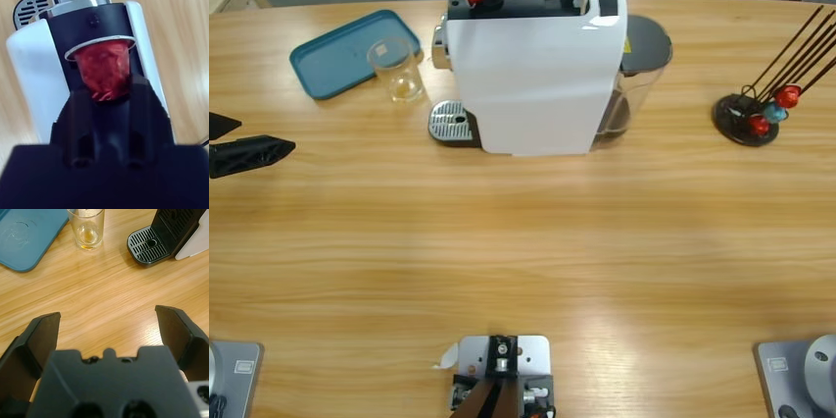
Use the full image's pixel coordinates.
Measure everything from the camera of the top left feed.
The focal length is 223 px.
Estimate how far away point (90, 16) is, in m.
0.130
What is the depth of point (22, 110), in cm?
32.1
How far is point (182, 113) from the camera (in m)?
0.407
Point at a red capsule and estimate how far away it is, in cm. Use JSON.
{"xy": [104, 68], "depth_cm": 11.2}
